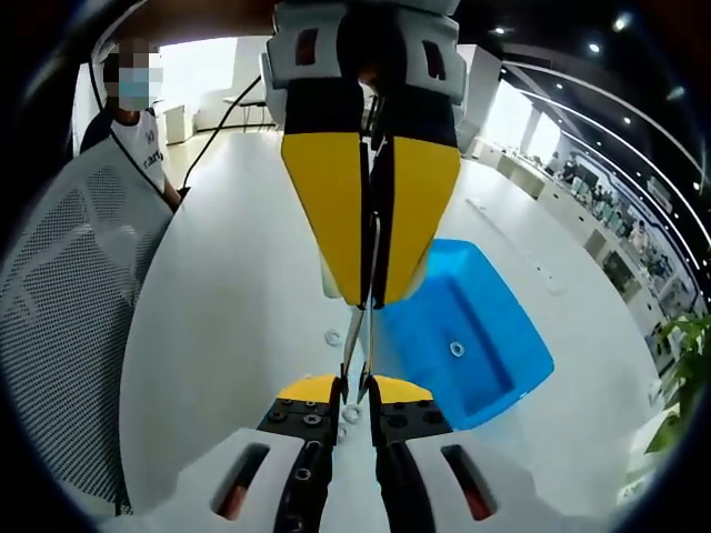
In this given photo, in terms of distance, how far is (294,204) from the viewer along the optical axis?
1.061 feet

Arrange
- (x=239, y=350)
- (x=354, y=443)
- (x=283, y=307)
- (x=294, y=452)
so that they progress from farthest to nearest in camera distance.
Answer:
(x=283, y=307) > (x=239, y=350) > (x=354, y=443) > (x=294, y=452)

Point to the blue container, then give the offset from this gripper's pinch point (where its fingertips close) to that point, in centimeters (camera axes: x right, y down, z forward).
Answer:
[494,317], offset (13.5, -1.5, 8.2)

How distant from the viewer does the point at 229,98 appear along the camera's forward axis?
0.657 meters

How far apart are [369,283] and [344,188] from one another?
2.8 centimetres

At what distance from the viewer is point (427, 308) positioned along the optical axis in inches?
8.94

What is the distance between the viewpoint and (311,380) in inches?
3.72

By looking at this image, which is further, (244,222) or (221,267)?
(244,222)

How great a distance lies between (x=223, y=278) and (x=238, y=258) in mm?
31

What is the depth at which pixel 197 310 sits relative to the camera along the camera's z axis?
0.566 ft

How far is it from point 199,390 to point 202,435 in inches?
1.40

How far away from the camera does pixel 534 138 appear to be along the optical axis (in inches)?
133.34

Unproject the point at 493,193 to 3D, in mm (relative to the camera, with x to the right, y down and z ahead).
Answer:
(419, -240, 610)

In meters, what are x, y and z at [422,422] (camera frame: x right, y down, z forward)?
(0.022, 0.051, 0.066)

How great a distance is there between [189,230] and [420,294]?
0.959ft

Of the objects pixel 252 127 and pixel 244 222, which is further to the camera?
pixel 252 127

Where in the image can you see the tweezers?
(350,348)

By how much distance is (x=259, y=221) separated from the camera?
0.280 meters

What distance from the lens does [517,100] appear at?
2872 millimetres
